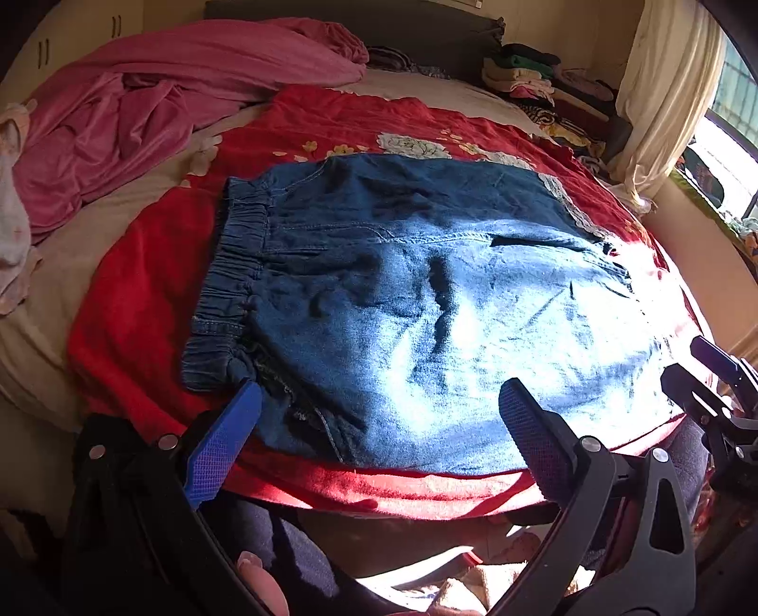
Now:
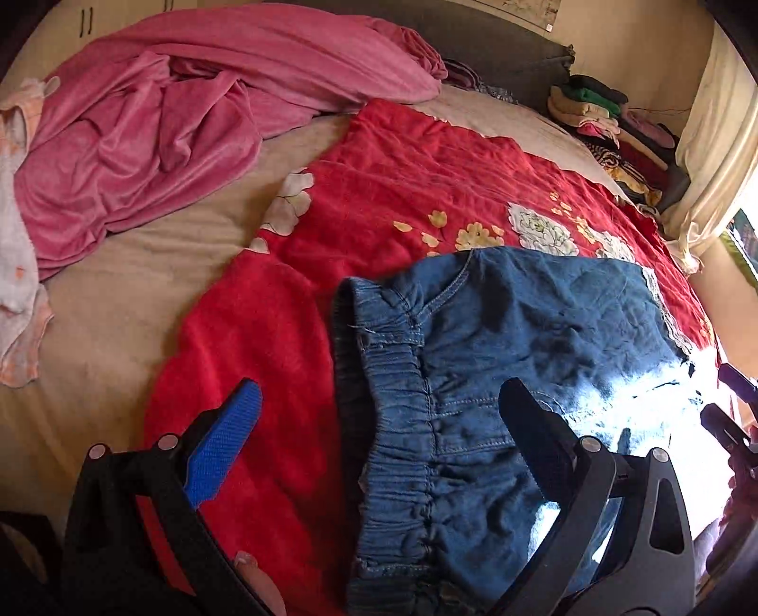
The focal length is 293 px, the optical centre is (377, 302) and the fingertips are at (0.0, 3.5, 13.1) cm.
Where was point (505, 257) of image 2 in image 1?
[357, 157]
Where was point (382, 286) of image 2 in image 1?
[251, 179]
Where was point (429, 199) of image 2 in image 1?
[306, 136]
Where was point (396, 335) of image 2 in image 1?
[253, 200]
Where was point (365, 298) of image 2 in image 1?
[235, 183]
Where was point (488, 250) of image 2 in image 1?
[343, 155]
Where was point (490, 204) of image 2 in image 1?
[359, 134]
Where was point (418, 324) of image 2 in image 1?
[272, 195]
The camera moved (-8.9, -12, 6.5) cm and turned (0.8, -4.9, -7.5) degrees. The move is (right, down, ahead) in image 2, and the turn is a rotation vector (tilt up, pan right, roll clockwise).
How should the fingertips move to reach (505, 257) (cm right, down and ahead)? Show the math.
Same point in image 1: (357, 157)
Lens distortion: too large to triangulate
Depth by eye: about 24.0 cm
Right of the camera: about 11.3 cm
Down from the camera: about -4.0 cm
From the fingertips = (right, down, depth) - fingertips = (11.3, -4.0, 24.0) - (0.0, 3.5, 13.1) = (11.3, -7.5, 10.9) cm
Between the fingers? no
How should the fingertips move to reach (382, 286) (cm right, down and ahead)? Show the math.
Same point in image 1: (251, 179)
Lens distortion: too large to triangulate
Depth by eye: about 19.6 cm
Right of the camera = (x - centre x) * depth / focal length = (382 - 377) * 19.6 / 293 = 0.3 cm
Down from the camera = (y - centre y) * depth / focal length = (286 - 302) * 19.6 / 293 = -1.1 cm
From the fingertips = (right, down, depth) - fingertips = (0.3, -1.1, 19.6) - (0.0, 3.5, 13.1) = (0.3, -4.6, 6.5) cm
Between the fingers? no
